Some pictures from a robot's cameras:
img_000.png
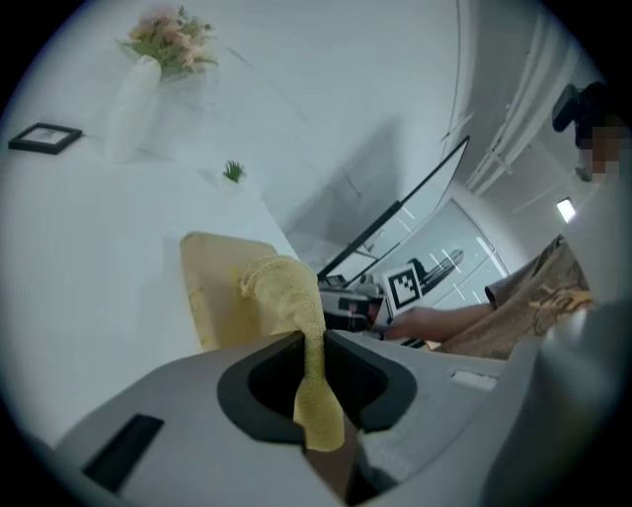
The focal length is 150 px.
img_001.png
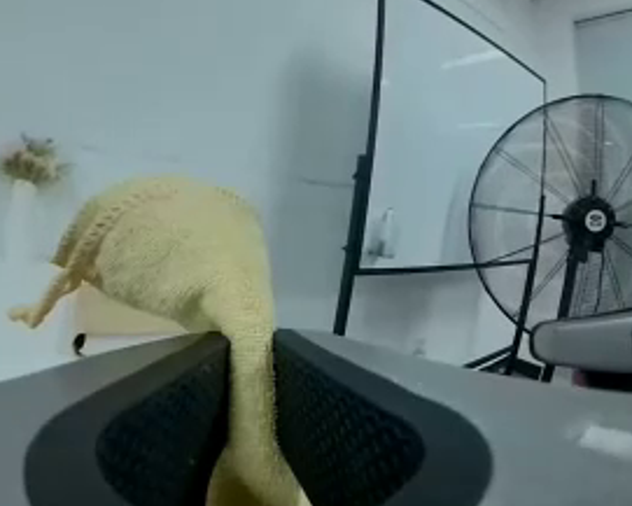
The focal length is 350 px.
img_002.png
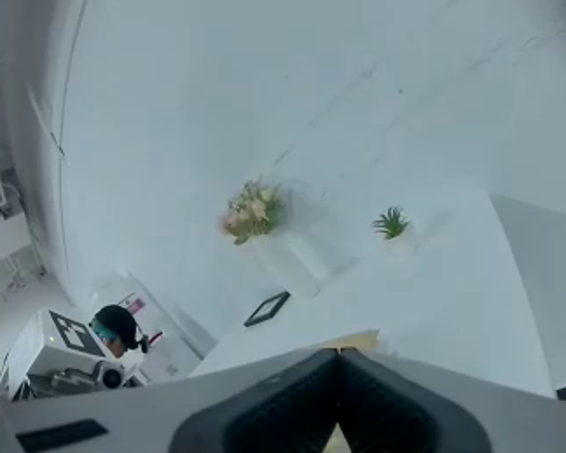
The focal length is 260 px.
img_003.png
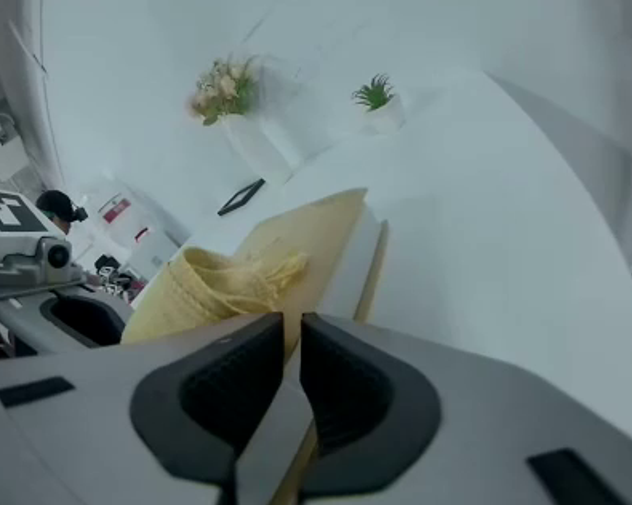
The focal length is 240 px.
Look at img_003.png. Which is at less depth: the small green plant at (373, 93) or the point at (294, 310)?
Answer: The point at (294, 310)
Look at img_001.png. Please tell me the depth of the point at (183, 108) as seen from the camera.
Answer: 91.7 cm
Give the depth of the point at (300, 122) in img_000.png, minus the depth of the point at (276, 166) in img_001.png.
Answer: -75.2 cm
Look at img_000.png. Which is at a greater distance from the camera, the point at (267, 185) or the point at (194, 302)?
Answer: The point at (267, 185)
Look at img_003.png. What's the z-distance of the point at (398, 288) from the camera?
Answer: 16.8 cm
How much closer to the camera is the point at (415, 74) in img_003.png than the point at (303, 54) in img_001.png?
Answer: 77.5 cm
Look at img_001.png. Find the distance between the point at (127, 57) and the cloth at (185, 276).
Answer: 98.5 cm
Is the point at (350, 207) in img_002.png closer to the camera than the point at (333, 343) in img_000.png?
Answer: No
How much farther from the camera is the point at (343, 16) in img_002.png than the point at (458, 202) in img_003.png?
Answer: 22.4 cm
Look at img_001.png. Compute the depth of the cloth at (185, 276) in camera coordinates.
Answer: 11.4 cm
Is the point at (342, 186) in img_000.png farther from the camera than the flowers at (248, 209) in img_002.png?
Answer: Yes
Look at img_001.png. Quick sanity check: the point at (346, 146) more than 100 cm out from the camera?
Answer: Yes
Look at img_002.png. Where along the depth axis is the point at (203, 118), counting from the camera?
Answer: 69.3 cm
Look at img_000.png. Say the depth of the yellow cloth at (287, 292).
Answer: 11.2 cm
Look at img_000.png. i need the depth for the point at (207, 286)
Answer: 14.2 cm
